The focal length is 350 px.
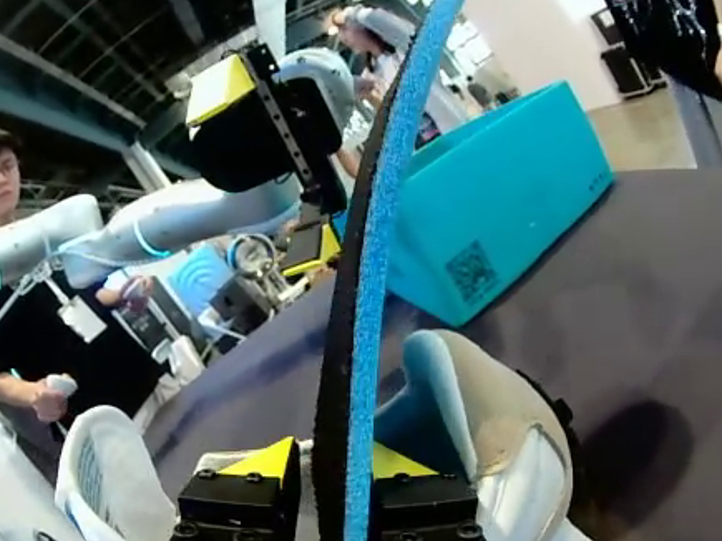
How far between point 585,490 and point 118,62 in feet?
21.626

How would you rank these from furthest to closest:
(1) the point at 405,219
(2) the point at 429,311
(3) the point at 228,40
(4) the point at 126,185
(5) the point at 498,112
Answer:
(4) the point at 126,185, (3) the point at 228,40, (5) the point at 498,112, (2) the point at 429,311, (1) the point at 405,219

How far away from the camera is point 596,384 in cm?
16.7

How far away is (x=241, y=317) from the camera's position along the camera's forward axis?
254.1 cm

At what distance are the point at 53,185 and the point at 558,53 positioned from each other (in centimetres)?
901.7

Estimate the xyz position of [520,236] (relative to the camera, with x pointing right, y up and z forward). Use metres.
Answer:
(0.157, 0.037, 0.320)

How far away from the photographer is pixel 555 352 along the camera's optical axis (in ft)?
0.702

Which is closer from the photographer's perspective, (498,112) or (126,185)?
(498,112)

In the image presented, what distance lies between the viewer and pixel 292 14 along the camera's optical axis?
541.8cm

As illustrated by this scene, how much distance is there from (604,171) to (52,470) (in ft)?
10.360

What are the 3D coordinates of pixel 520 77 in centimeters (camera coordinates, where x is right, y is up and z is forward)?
(282.0, 344.1, 499.8)

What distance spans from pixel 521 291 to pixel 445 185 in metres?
0.121

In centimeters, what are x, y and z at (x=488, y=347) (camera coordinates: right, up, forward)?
(10.6, -6.1, 26.9)

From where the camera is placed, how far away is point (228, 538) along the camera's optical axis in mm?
57

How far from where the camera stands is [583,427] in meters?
0.150

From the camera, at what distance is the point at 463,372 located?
10.1 centimetres

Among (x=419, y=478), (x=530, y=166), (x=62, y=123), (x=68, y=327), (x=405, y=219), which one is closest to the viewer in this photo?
(x=419, y=478)

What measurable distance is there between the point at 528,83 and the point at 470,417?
21.602ft

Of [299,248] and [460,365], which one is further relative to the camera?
[299,248]

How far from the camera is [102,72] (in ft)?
12.591

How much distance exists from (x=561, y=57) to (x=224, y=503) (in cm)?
610.1

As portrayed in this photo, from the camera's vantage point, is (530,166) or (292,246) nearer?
(292,246)

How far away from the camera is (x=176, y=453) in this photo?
1.481 ft
